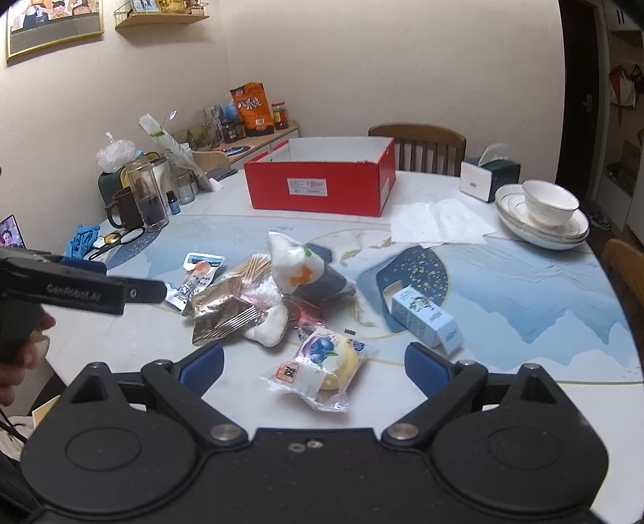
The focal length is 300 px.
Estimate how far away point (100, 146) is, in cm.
74.8
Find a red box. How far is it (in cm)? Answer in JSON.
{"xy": [323, 181], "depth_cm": 53.8}
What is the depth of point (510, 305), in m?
0.331
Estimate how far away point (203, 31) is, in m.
1.006
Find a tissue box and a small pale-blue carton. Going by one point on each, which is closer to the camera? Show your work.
Tissue box: at (486, 177), depth ≈ 53.0 cm
Small pale-blue carton: at (426, 317), depth ≈ 29.8 cm
Compare the depths: 29.8 < 53.0
Closer: small pale-blue carton
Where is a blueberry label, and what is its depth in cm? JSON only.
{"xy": [323, 366], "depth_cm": 25.1}
